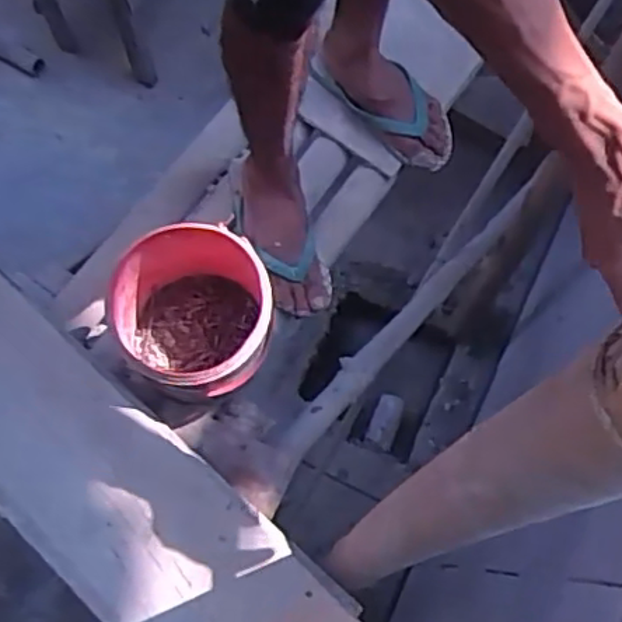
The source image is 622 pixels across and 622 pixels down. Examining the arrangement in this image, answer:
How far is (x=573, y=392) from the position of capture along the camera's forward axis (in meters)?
0.29

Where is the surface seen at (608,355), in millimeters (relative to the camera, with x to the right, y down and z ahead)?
(100, 15, 268)

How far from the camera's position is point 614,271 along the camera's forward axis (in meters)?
0.50

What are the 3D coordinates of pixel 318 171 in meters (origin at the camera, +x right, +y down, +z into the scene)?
(0.011, -0.199, 1.130)

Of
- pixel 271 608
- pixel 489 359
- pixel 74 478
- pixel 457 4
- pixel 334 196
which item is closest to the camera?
pixel 457 4

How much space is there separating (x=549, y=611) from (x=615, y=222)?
696 mm

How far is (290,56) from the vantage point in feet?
2.54

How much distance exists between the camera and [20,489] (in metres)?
0.93

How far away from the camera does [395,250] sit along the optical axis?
2.44 metres

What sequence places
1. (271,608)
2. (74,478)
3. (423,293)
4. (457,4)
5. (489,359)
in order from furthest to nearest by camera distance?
(489,359), (423,293), (74,478), (271,608), (457,4)

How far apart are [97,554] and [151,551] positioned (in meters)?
0.06

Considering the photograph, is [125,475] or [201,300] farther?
[201,300]

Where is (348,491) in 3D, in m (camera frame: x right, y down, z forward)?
(0.098, 0.476, 2.071)

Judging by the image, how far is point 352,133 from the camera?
113.4 centimetres

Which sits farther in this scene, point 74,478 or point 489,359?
point 489,359

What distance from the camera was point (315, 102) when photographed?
1128mm

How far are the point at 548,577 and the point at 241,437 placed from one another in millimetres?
459

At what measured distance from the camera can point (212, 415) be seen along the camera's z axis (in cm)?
100.7

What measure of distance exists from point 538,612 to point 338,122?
0.72 m

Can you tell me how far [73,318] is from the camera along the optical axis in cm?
104.7

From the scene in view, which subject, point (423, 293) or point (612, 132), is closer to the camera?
point (612, 132)

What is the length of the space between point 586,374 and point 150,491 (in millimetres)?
702

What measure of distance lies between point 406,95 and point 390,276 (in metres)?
1.34
